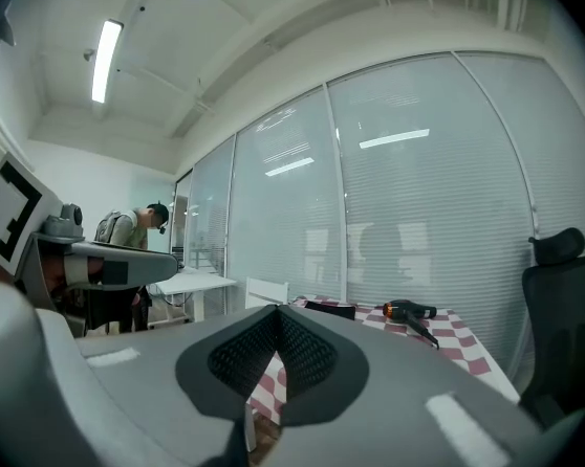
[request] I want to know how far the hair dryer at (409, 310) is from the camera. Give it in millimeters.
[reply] 500
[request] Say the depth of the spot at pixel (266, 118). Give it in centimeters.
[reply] 133.1
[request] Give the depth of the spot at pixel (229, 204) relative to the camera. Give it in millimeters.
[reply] 1487
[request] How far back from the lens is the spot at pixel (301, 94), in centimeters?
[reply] 112.7
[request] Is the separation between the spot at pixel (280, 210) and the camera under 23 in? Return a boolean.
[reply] False
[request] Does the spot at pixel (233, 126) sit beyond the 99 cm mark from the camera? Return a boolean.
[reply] True
